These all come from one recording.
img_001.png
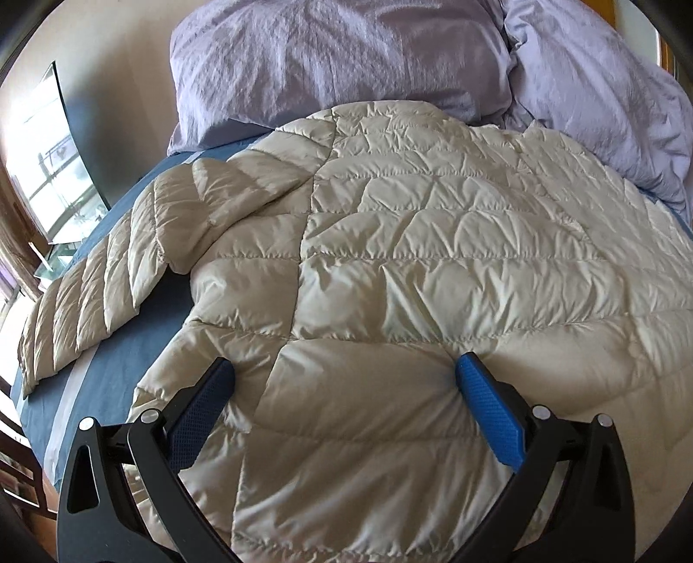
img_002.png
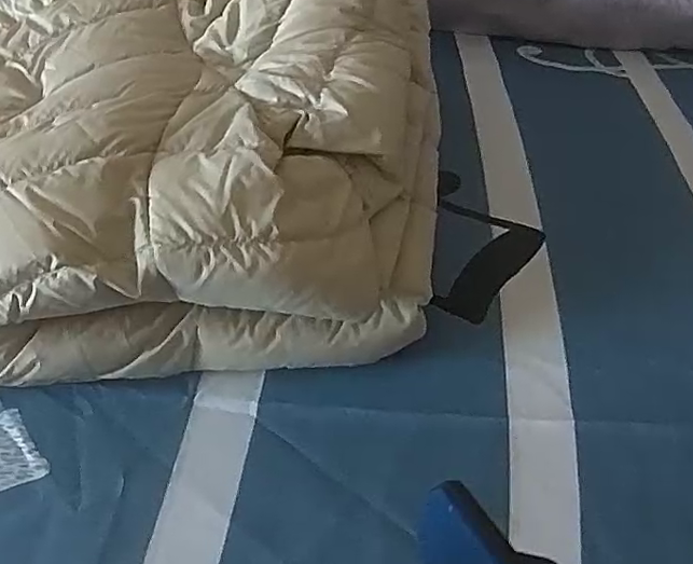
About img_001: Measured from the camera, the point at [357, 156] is two hundred seven millimetres away.
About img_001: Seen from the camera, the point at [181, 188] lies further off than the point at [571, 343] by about one hundred one millimetres.
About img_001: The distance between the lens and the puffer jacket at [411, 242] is one hundred thirty-two millimetres.
